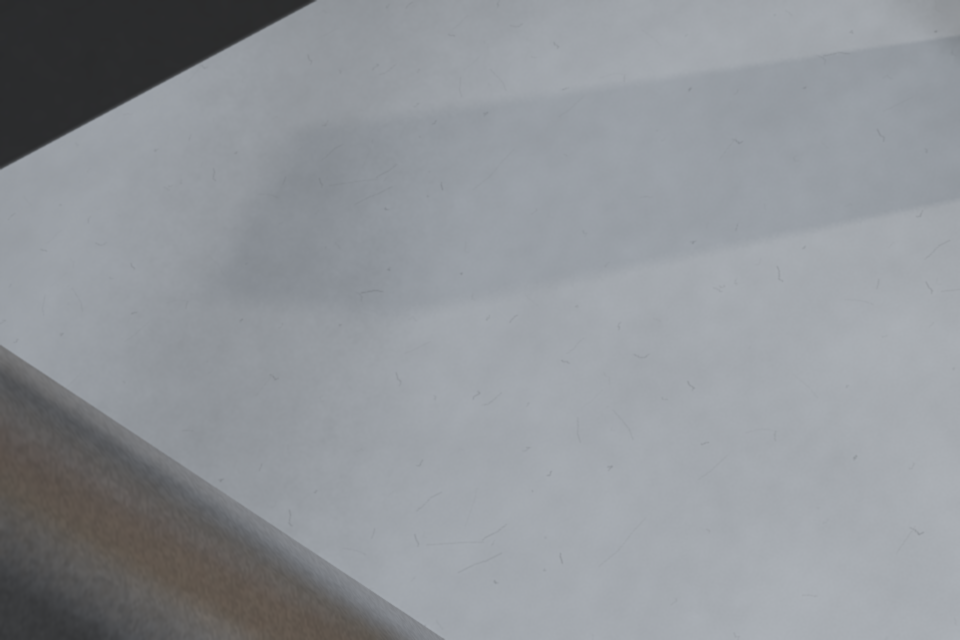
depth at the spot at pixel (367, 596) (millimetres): 348
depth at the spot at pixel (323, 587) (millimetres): 332
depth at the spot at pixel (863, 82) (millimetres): 1065
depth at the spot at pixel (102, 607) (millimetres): 280
